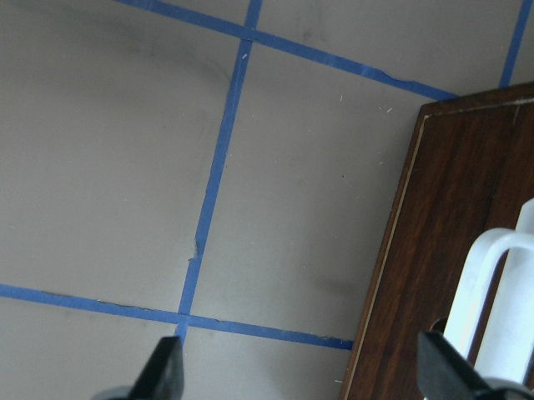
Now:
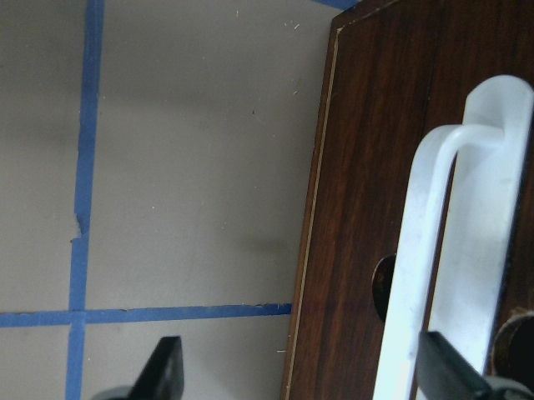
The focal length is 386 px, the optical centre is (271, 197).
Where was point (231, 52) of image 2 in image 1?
[332, 127]
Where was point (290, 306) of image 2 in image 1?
[352, 343]
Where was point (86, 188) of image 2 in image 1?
[206, 222]
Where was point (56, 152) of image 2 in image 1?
[190, 192]
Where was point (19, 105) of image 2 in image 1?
[172, 156]
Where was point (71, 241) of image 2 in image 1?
[189, 260]
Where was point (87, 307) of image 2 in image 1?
[191, 313]
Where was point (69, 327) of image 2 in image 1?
[176, 326]
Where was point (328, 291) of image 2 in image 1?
[387, 337]
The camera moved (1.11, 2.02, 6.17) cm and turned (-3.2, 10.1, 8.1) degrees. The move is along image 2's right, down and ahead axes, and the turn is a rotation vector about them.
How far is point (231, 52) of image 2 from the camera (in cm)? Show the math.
Same point in image 1: (332, 127)
Lens distortion: small
With the camera's turn undone = (332, 127) rotated by (3.2, -10.1, -8.1) degrees = (252, 102)
Parallax in y = 102 − 52 = 50 px
Pixels from centre = 102 − 197 = -95 px
Depth = (focal length × move down − pixels from centre × move ahead) / parallax = (386 × 2.02 − (-95) × 6.17) / 50 = (779.72 − (-586.15)) / 50 = 1365.87 / 50 = 27.3 cm
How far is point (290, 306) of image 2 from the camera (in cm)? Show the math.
Same point in image 1: (352, 343)
Lens distortion: small
With the camera's turn undone = (352, 343) rotated by (3.2, -10.1, -8.1) degrees = (299, 308)
Parallax in x = 299 − 290 = 9 px, too small to triangulate
Depth by eye ≈ 31.7 cm
